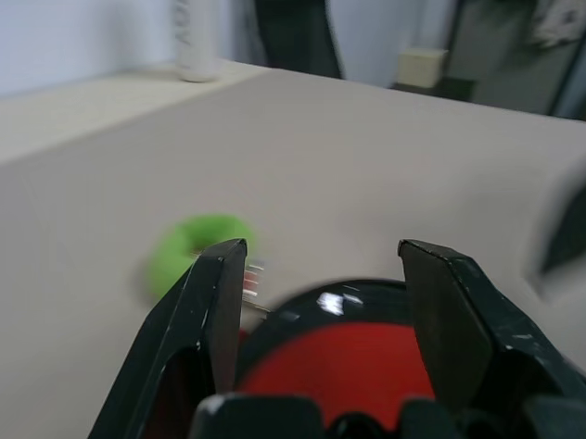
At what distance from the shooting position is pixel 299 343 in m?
0.18

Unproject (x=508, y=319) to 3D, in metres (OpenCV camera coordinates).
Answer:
(0.038, 0.018, 0.064)

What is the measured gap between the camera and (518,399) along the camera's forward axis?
6.2 cm

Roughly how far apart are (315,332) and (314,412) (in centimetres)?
14.1

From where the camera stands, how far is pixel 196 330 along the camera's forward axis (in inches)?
2.44

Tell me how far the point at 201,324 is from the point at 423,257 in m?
0.06

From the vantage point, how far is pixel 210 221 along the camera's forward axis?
0.25 m

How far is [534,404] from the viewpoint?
0.06m

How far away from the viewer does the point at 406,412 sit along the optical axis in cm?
5.6

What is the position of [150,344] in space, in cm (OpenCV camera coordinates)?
(-2.4, 2.1, 6.1)

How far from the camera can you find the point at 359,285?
0.21m

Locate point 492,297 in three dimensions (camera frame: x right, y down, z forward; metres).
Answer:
(0.037, 0.015, 0.067)

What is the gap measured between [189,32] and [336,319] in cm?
57.5

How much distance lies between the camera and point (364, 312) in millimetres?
203

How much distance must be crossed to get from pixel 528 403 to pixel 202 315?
0.178ft

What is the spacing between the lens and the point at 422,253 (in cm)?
9.0
